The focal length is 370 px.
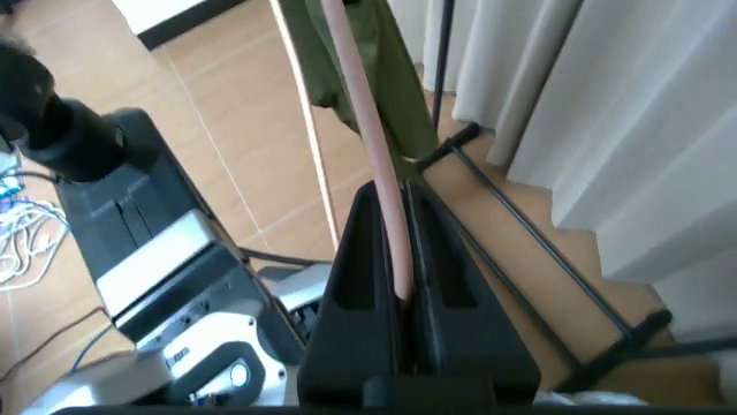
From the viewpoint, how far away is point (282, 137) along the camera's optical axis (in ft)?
4.413

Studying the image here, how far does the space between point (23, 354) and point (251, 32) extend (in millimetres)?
1378

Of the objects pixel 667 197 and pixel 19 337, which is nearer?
pixel 667 197

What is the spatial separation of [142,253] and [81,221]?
0.102 meters

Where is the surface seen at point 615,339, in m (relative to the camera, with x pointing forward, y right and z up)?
(0.963, 0.642, -0.336)

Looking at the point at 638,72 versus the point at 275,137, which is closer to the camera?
the point at 638,72

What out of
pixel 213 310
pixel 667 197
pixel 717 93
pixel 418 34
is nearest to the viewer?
pixel 213 310

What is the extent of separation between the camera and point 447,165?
120.2cm

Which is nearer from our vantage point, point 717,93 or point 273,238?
point 717,93

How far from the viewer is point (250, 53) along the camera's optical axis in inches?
59.52

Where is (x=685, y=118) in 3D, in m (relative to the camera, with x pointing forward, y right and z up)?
(0.633, 0.542, 0.154)

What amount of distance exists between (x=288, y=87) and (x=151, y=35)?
0.728 metres

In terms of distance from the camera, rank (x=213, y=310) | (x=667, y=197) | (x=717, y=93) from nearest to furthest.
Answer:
(x=213, y=310) < (x=717, y=93) < (x=667, y=197)

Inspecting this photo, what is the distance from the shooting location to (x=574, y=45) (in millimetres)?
726

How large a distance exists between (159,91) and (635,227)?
1.701m

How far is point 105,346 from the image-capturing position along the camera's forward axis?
1130 mm

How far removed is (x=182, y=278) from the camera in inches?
16.46

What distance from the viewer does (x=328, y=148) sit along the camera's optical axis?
129.9 cm

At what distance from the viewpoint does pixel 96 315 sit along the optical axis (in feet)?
3.869

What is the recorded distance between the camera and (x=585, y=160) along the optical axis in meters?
0.932

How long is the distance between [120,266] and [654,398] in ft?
3.769

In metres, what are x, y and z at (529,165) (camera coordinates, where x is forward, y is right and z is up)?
(1.060, 0.461, 0.122)

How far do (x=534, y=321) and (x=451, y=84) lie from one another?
2.432ft
